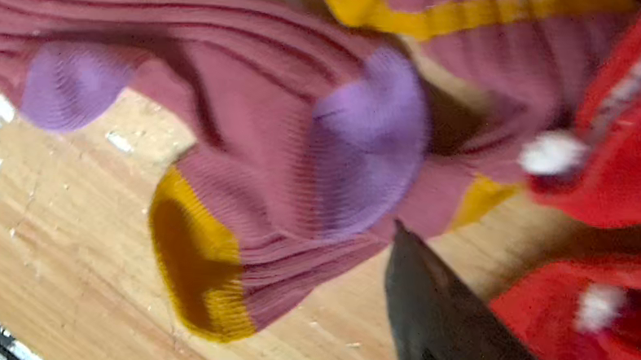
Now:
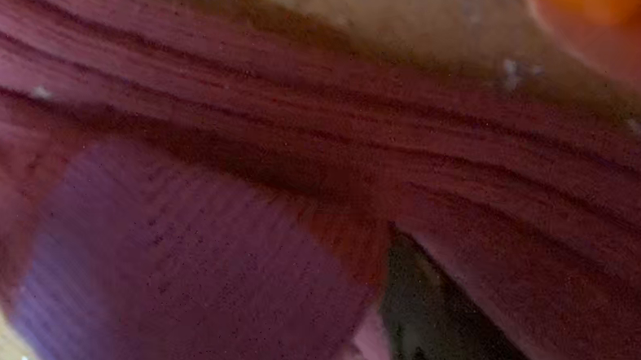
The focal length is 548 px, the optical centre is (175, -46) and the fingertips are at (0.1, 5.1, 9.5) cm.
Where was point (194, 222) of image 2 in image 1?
[81, 68]
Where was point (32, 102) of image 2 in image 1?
[31, 37]
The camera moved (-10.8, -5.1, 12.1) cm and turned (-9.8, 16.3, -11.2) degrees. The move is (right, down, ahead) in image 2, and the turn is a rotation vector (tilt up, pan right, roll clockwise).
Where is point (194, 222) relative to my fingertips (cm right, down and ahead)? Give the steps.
Same point in image 1: (81, 68)
Lens distortion: small
With the camera's turn undone = (81, 68) rotated by (9.8, -16.3, 11.2) degrees = (-102, -59)
Disparity in x = -102 - 194 = -296 px
Pixels from centre = -102 - 175 = -277 px
Depth = (focal length * move right - pixels from centre * move ahead) / disparity = (548 * (-10.8) - (-277) * 12.1) / (-296) = (-5918.4 - (-3351.7)) / (-296) = -2566.7 / (-296) = 8.7 cm
Right of the camera: about 0.3 cm
Down from the camera: about 4.0 cm
Offset = (right, down, depth) - fingertips = (0.3, 4.0, 8.7) - (0.1, 5.1, 9.5) = (0.2, -1.1, -0.8) cm
If I closed now, would that point be between the fingertips? maybe
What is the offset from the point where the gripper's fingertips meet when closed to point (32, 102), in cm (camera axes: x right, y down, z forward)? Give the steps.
Same point in image 1: (31, 37)
Lens distortion: small
With the camera's turn undone = (31, 37) rotated by (9.8, -16.3, 11.2) degrees = (-158, -102)
Disparity in y = -102 - 102 = -204 px
Pixels from centre = -102 - (-46) = -56 px
Depth = (focal length * move down - pixels from centre * move ahead) / disparity = (548 * (-5.1) - (-56) * 12.1) / (-204) = (-2794.8 - (-677.6)) / (-204) = -2117.2 / (-204) = 10.4 cm
Right of the camera: about -2.7 cm
Down from the camera: about 2.6 cm
Offset = (right, down, depth) - fingertips = (-2.7, 2.6, 10.4) - (0.1, 5.1, 9.5) = (-2.8, -2.5, 0.9) cm
If I closed now, would that point be between the fingertips? no
